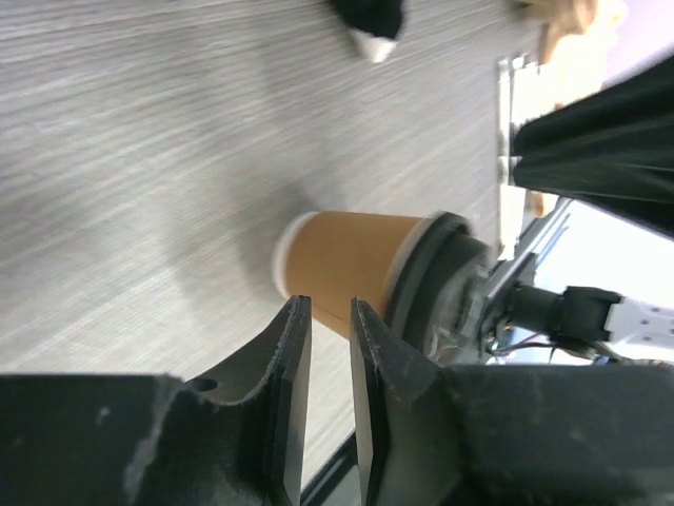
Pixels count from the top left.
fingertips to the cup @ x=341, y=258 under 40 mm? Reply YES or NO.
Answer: NO.
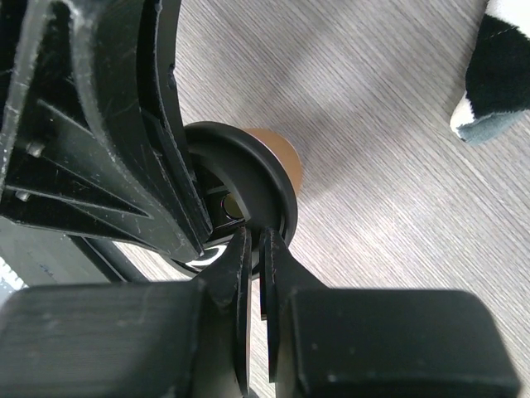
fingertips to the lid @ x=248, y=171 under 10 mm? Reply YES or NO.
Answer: NO.
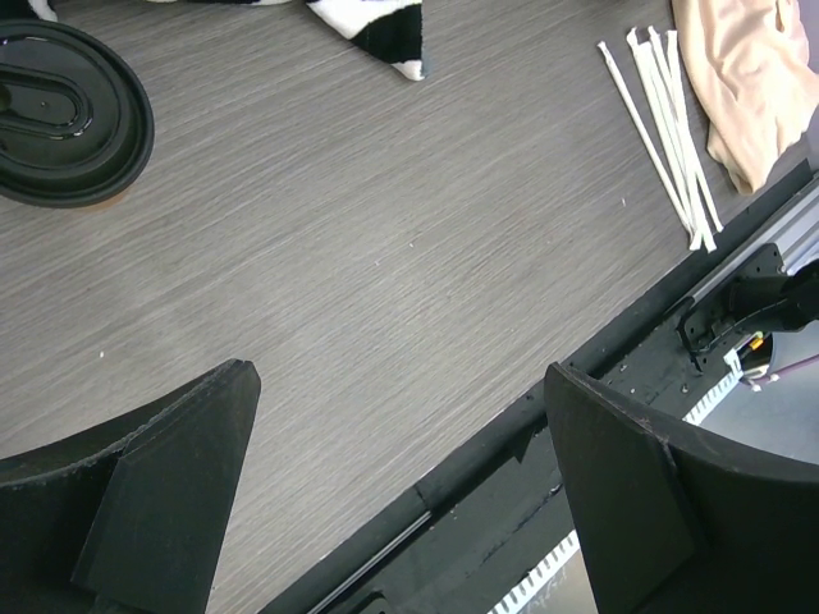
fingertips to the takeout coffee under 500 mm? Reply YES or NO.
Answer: YES.
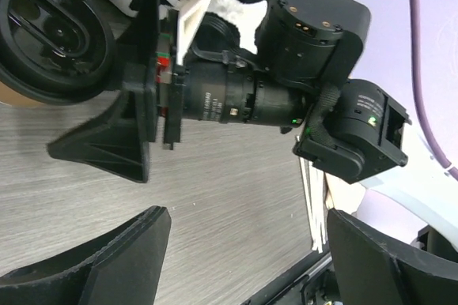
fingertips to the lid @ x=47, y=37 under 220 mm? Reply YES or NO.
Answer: YES.
